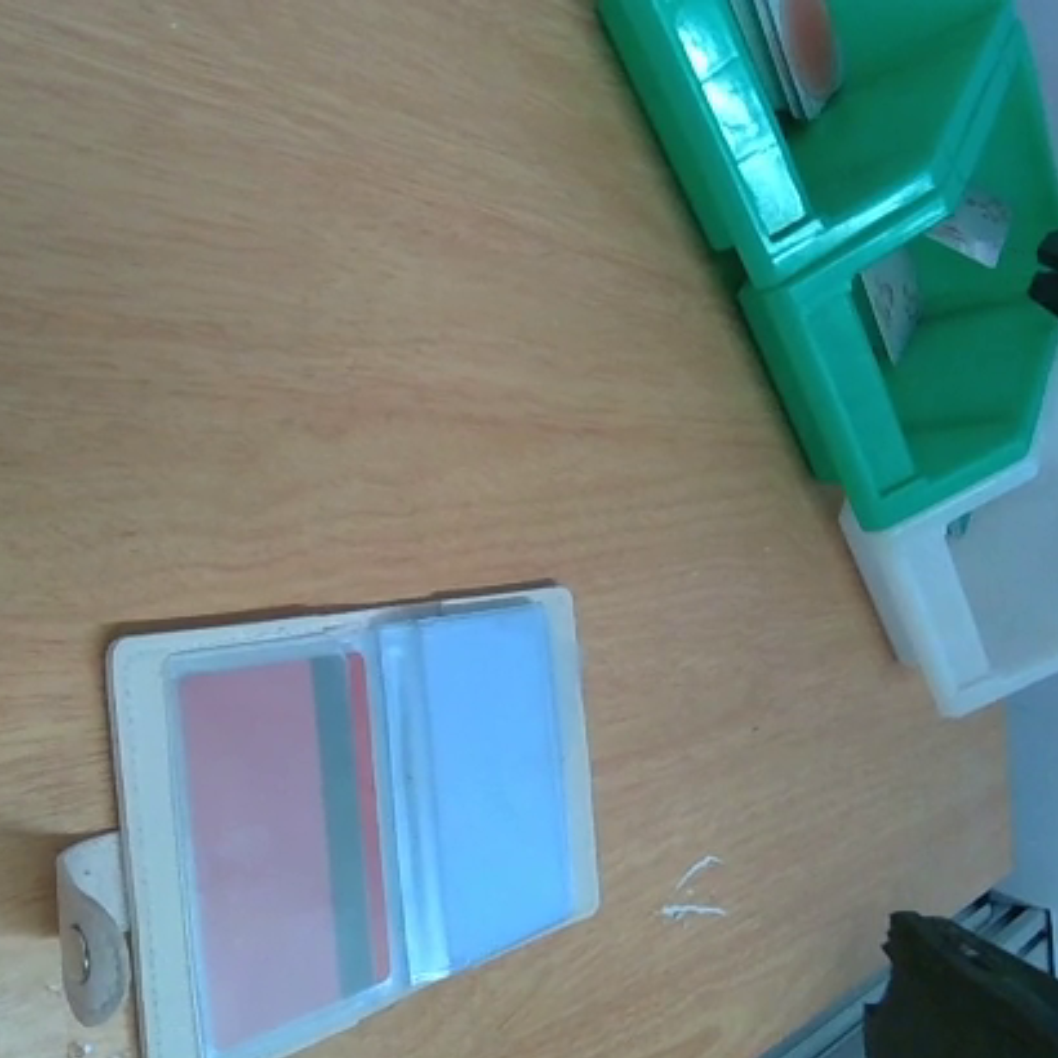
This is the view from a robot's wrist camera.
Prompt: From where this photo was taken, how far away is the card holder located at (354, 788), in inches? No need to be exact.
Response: Roughly 10 inches.

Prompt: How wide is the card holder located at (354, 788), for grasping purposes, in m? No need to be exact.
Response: 0.10 meters wide.

